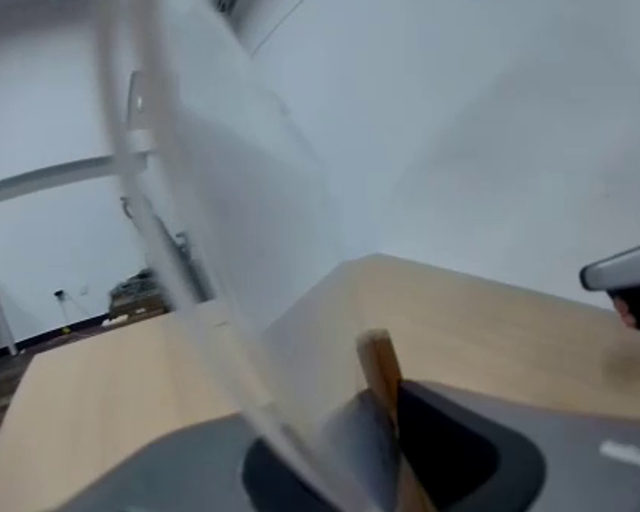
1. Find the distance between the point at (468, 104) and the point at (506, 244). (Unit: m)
0.391 meters
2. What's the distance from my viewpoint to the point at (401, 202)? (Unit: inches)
28.3 inches
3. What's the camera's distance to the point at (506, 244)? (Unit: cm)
46.4 centimeters
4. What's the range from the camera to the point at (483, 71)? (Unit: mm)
414 millimeters
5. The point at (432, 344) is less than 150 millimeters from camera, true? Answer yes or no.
no
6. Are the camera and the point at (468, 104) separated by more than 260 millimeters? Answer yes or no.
yes
